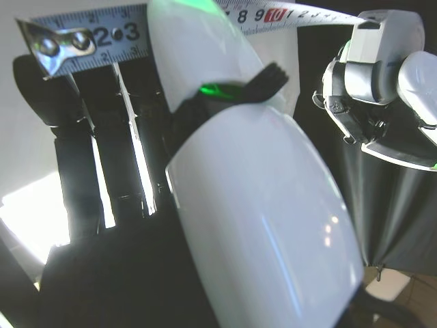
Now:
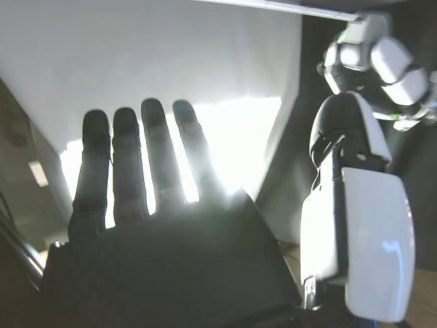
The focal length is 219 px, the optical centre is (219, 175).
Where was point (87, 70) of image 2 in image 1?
[14, 96]
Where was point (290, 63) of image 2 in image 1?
[289, 49]
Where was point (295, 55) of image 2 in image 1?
[294, 37]
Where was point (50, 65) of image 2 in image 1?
out of view
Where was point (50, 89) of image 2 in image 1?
out of view
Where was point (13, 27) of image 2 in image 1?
out of view
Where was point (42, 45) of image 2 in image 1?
out of view
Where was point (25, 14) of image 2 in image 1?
out of view
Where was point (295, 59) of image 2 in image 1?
[295, 43]
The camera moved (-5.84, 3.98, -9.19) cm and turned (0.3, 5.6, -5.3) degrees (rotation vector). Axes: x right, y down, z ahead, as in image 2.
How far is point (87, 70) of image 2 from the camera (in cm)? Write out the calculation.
In image 1: (14, 96)
Lens distortion: too large to triangulate
Depth ≈ 30.7 cm
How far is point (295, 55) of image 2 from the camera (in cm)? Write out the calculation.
In image 1: (294, 37)
Lens distortion: too large to triangulate
Depth ≈ 55.6 cm
